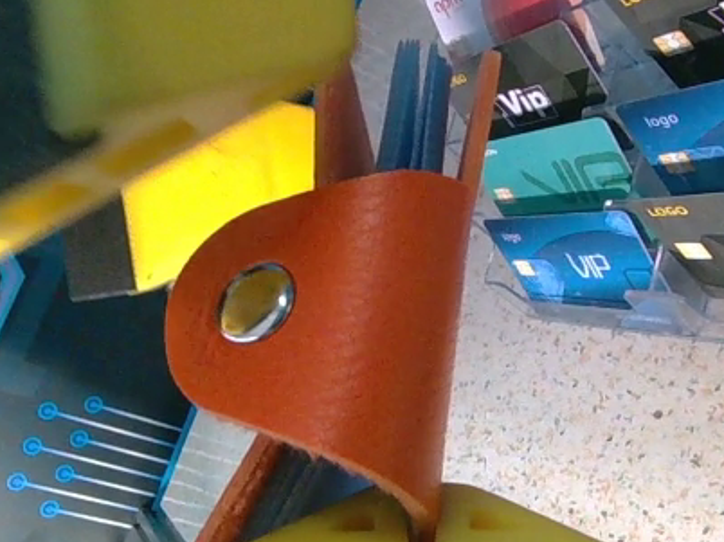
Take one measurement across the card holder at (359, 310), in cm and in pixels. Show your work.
Actual size ≈ 3.5 cm
Edges: (171, 291), (455, 330)
Size in the image = √((455 − 171)² + (330 − 291)²) = 287 px
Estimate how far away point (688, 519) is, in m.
0.23
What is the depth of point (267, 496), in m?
0.09
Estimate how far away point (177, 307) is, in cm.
8.6
